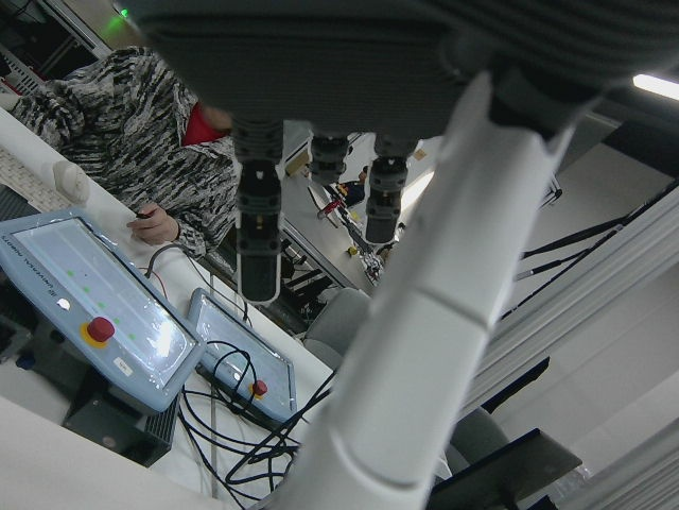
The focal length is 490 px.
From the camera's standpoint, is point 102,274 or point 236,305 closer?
point 102,274

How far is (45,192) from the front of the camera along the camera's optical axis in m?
0.865

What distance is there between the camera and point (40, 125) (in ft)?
3.952

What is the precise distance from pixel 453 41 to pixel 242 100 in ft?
0.134

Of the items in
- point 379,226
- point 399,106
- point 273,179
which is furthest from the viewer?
point 379,226

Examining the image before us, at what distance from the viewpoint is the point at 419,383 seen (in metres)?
0.067

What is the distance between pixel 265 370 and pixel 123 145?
70.5cm

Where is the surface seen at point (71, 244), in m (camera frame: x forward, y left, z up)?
(0.684, 0.376, 0.011)

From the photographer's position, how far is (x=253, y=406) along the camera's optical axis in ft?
3.084

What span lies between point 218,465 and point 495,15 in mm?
827

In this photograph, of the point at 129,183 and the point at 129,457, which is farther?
the point at 129,183

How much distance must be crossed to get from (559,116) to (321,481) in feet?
0.202

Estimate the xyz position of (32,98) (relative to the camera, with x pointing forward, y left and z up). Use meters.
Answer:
(1.204, 0.761, 0.381)

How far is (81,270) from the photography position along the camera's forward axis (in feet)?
2.166

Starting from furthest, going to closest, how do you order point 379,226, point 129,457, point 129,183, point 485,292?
point 129,183 → point 129,457 → point 379,226 → point 485,292

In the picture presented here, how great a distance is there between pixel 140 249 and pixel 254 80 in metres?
1.040

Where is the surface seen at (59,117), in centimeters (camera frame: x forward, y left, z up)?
(121.4, 69.8, 33.6)

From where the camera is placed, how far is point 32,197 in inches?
32.37

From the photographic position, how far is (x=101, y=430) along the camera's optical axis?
0.594 meters

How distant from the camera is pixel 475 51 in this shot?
0.254 feet

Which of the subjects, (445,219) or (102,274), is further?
(102,274)

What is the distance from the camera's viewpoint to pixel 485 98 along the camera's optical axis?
0.075 meters

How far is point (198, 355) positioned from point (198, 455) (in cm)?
15.5
